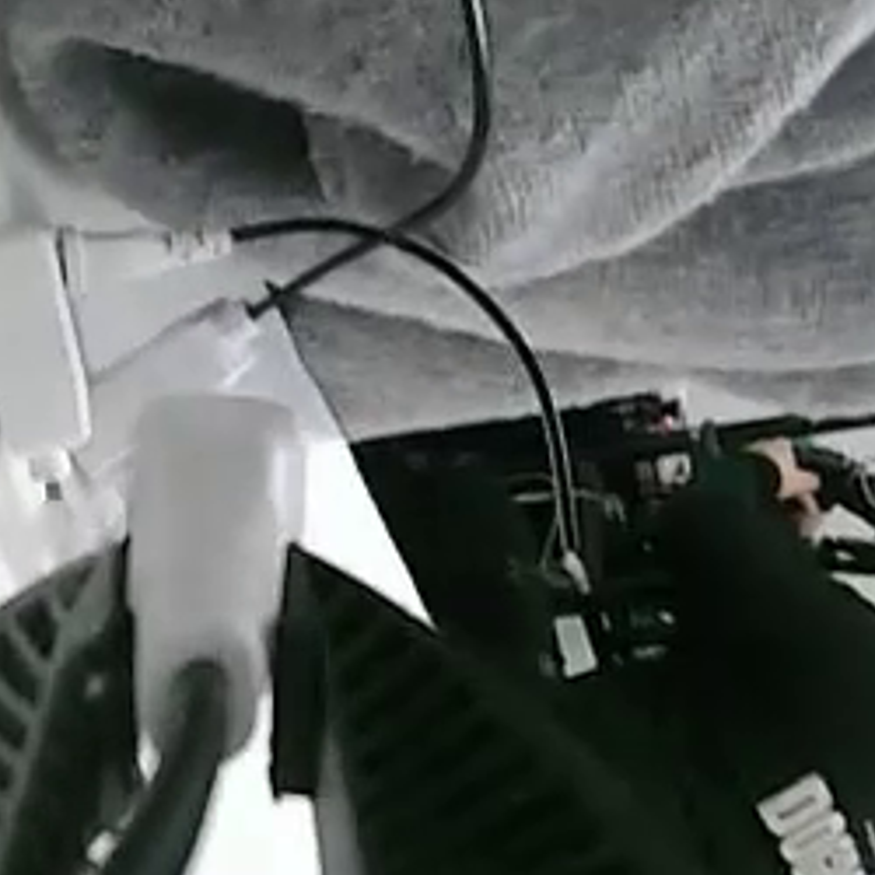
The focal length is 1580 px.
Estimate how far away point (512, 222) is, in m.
0.313
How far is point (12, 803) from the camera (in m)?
0.098
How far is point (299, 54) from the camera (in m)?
0.303
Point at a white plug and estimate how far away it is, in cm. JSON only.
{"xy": [211, 491], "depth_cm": 12.6}
